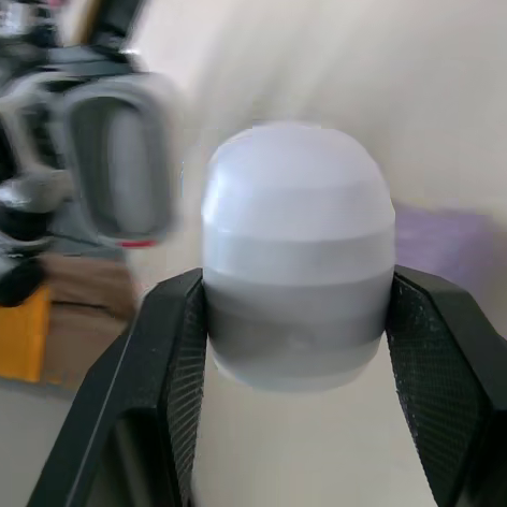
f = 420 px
<question>What width must the gripper clear to close on the lid seen at (295,271)? Answer in millimeters. Leave out the unit.</question>
<answer>40</answer>
<question>Estimate the physical length of the lid seen at (295,271) from the picture. Answer in millimeters. Leave out the unit.</question>
<answer>57</answer>
<question>Camera distance of the lid seen at (295,271)? Answer in millimeters. Leave out the unit.</question>
<answer>80</answer>
